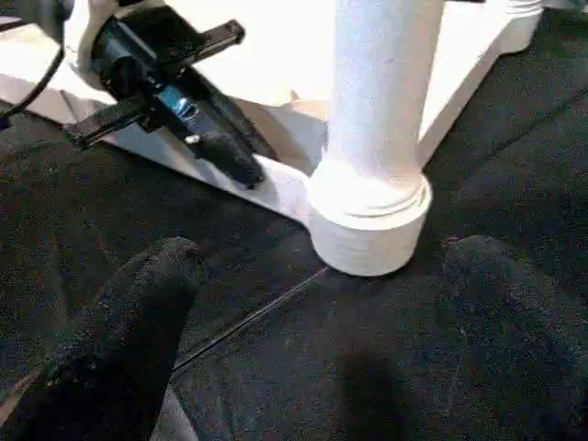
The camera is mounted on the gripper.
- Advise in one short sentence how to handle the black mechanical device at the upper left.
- Keep clear of its moving parts and avoid snagging its cable.
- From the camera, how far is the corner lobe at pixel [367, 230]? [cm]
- Approximately 19.3 centimeters.
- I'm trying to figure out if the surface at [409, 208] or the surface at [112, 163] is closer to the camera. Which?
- The surface at [409, 208].
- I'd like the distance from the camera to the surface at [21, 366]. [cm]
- Approximately 18.9 centimeters.
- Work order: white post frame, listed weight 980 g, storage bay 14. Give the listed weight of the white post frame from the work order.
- 980 g
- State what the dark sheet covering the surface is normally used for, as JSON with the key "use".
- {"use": "covering and protecting a surface"}
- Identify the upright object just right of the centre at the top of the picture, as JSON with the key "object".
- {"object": "white round post"}
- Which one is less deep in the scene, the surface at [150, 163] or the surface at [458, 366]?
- The surface at [458, 366].
